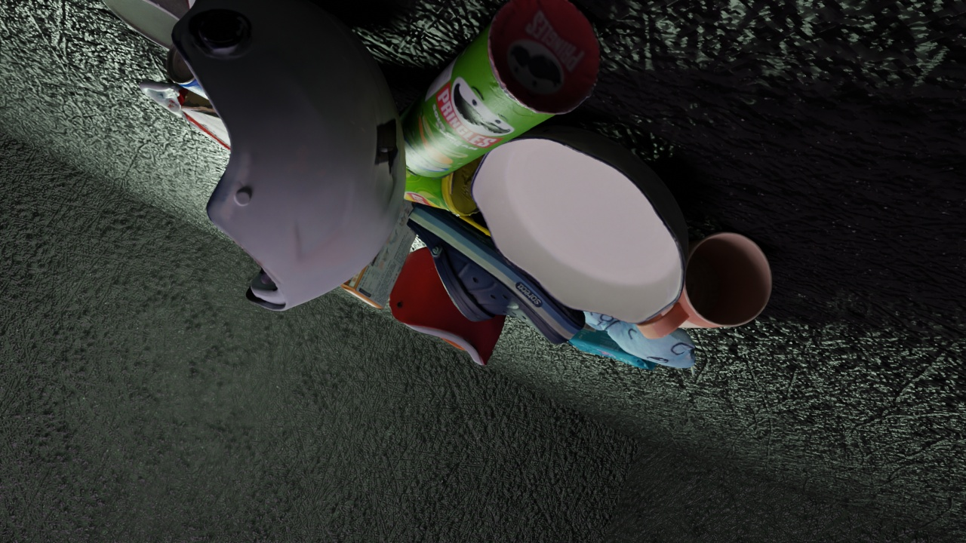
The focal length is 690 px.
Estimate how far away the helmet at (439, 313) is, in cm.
110.9
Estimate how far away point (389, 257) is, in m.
0.909
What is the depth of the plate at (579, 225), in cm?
59.5
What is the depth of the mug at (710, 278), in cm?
64.3
